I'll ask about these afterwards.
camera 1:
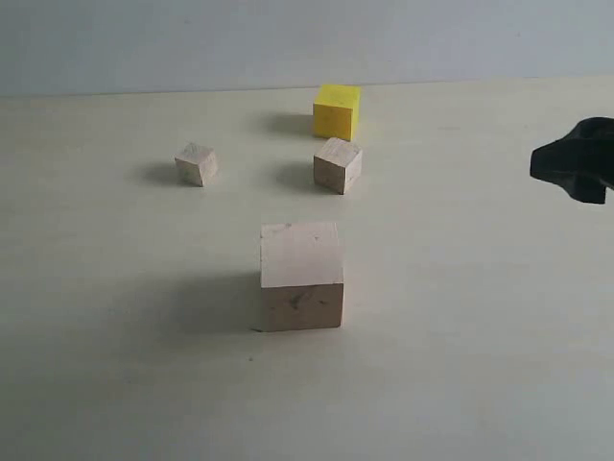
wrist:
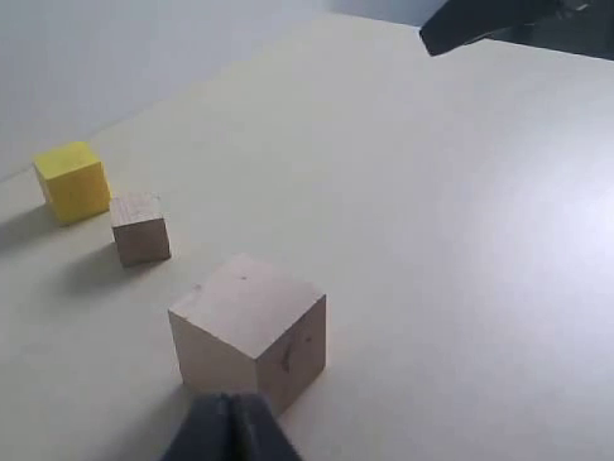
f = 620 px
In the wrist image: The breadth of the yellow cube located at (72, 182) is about 0.069 m.
